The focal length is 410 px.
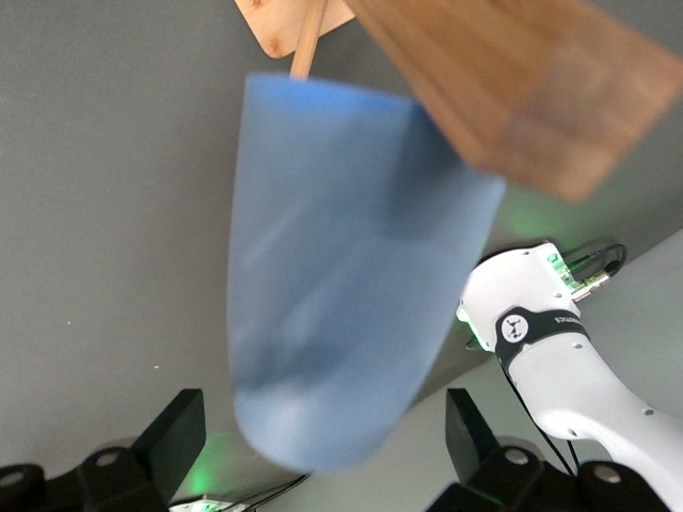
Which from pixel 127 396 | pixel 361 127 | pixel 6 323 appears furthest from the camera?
pixel 127 396

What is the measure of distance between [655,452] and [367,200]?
18.11 inches

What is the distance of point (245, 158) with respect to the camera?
0.348 feet

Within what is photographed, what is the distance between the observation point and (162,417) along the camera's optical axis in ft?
0.428

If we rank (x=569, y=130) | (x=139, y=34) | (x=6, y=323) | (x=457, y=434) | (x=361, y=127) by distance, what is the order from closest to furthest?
(x=569, y=130), (x=361, y=127), (x=457, y=434), (x=139, y=34), (x=6, y=323)

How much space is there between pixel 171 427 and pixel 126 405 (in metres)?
0.700

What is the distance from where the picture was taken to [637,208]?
59.9cm

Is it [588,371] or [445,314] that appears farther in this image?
[588,371]

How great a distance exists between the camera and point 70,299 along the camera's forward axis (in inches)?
20.46

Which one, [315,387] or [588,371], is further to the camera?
[588,371]

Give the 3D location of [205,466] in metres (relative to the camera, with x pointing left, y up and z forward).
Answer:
(0.317, -0.478, 0.935)

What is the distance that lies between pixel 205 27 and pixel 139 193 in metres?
0.186

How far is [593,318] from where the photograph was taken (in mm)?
775

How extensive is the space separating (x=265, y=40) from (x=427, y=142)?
0.312 metres

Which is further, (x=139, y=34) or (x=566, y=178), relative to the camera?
(x=139, y=34)

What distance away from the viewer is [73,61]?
33.8 cm

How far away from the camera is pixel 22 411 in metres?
0.666

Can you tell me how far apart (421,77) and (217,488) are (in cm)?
118.3

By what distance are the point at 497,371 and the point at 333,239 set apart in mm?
818

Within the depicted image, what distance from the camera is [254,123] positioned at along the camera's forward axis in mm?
100

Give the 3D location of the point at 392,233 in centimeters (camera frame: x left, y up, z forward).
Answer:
(-1.1, 0.6, 9.6)

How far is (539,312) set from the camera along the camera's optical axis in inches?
21.02

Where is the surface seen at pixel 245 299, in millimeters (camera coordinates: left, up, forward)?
(27, -12, 114)
